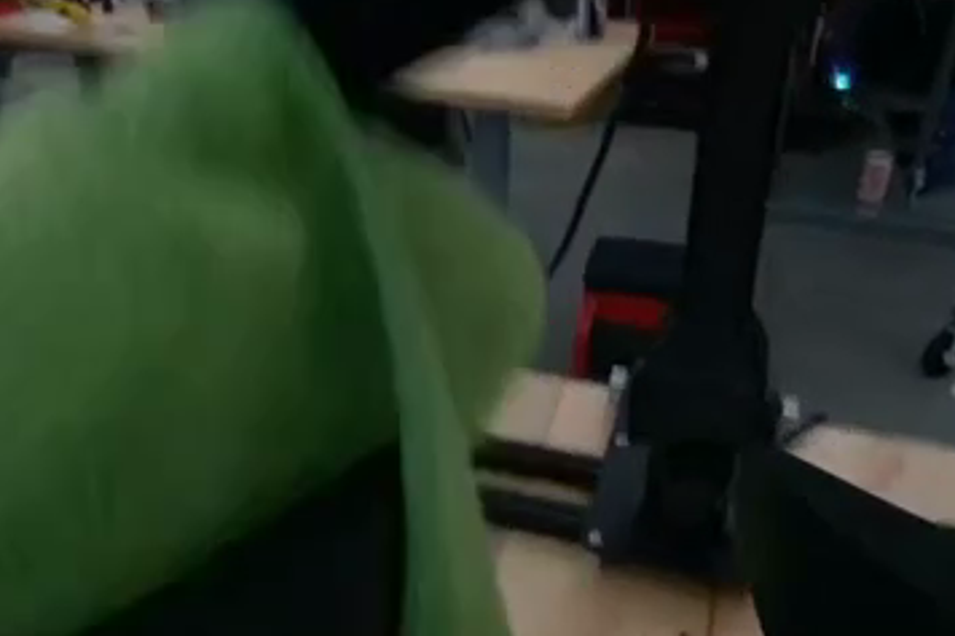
(1) Which side would I find the green towel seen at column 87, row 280 on relative to my fingers, left or right?
[A] right
[B] left
Solution: B
(2) Find the gripper-frame vertical offset from the pointing axis to the green towel.
[A] up by 3.6cm
[B] down by 3.6cm
Solution: A
